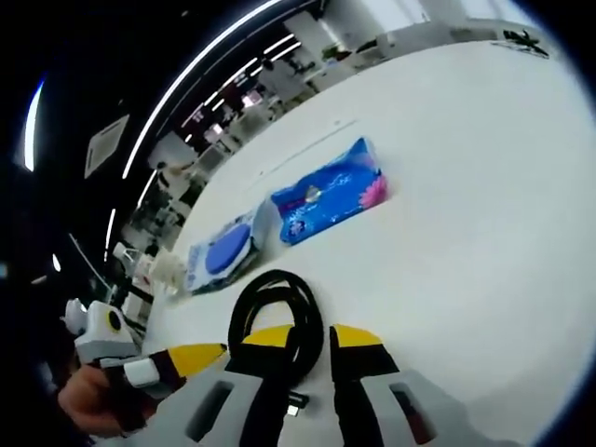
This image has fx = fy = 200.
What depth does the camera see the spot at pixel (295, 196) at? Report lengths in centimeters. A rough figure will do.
Close to 23 cm.
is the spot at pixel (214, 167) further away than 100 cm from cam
Yes
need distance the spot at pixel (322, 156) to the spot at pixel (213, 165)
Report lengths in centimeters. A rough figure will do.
Estimated: 269 cm.
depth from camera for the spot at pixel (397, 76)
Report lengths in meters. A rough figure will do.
0.37 m.
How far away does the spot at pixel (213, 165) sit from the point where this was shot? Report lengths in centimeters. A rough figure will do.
Close to 247 cm.
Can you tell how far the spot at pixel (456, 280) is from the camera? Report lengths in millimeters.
Around 95 mm.
